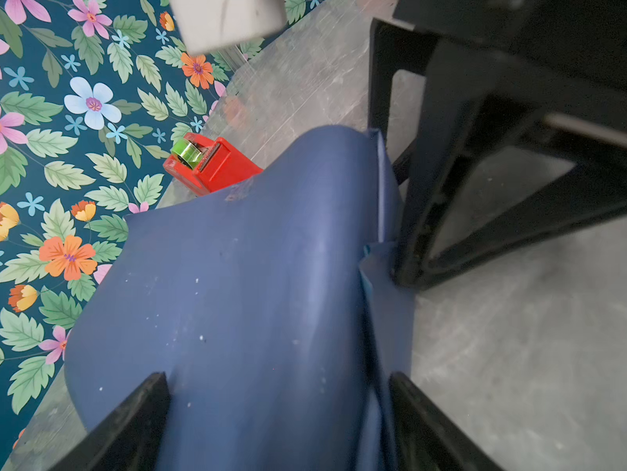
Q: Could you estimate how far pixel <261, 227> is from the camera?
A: About 111mm
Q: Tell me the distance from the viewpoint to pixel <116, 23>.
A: About 491mm
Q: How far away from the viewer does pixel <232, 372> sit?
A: About 79mm
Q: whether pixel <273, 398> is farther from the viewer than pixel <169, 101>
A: No
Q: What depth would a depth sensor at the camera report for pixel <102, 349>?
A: About 137mm
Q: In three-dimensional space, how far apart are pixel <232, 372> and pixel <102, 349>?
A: About 115mm
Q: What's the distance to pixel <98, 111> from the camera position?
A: About 459mm
